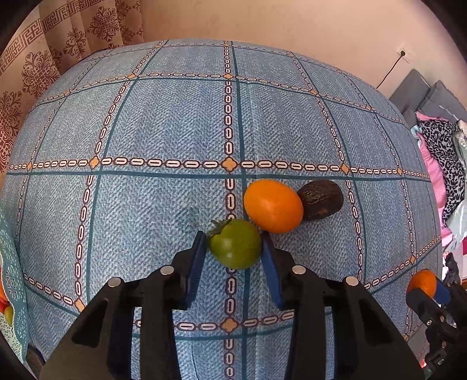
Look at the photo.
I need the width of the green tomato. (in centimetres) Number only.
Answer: 3.4
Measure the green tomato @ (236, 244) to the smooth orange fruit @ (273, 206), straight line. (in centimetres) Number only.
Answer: 3.3
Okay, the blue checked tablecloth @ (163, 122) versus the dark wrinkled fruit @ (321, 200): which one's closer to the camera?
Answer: dark wrinkled fruit
